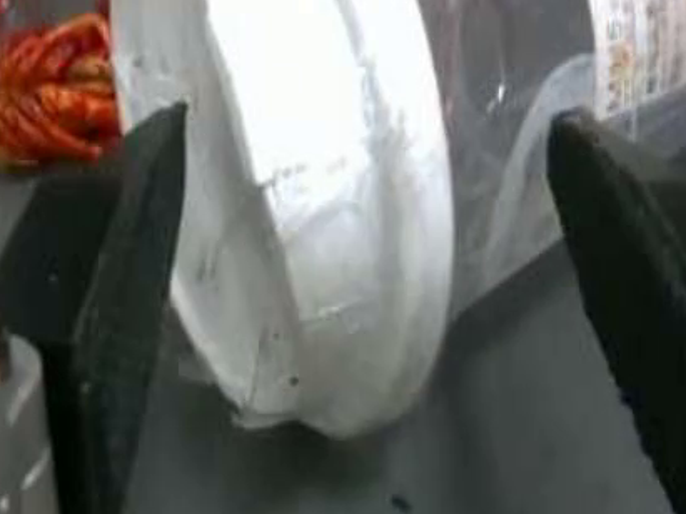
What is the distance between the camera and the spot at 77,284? Close to 9.1 cm.
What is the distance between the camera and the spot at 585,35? Close to 14.4 cm.
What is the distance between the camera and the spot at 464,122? Close to 12.7 cm.
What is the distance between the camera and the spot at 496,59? Close to 13.2 cm.
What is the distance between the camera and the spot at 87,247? Close to 9.6 cm.
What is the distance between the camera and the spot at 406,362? Close to 13.3 cm.
